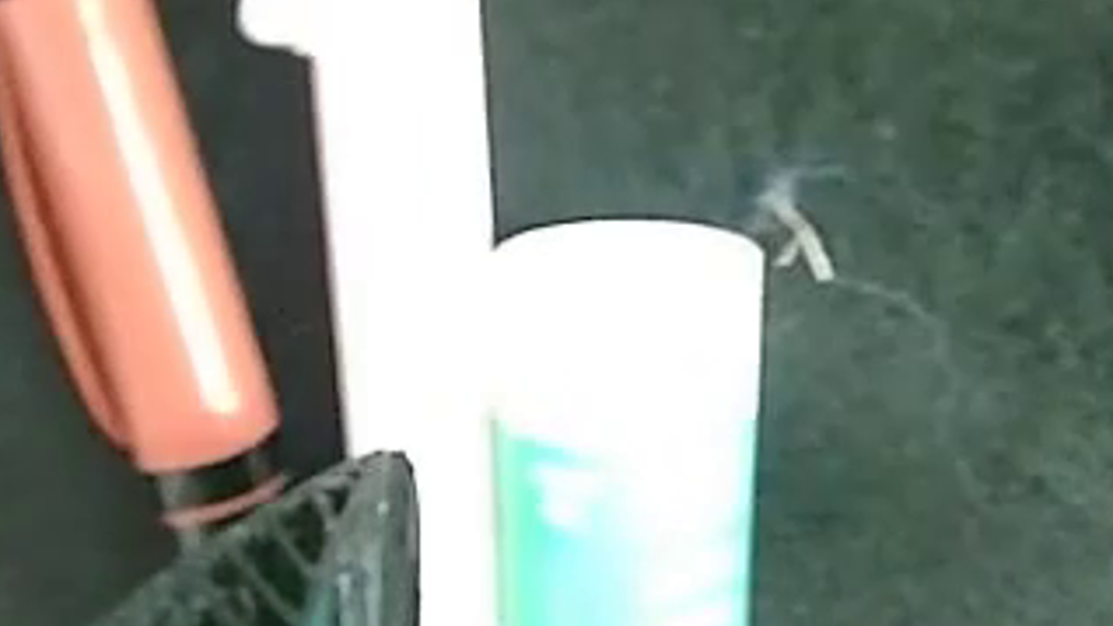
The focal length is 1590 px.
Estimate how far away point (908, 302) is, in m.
0.150
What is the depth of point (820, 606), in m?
0.157
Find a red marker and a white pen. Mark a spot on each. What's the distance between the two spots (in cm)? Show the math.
Red marker: at (124, 239), depth ≈ 14.4 cm
White pen: at (383, 36), depth ≈ 13.3 cm
Difference across the image ≈ 2.9 cm
Depth difference = 14.4 − 13.3 = 1.1 cm
Straight-line distance = √(difference across the image² + depth difference²) = √(2.9² + 1.1²) = 3.1 cm
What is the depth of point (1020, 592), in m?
0.155
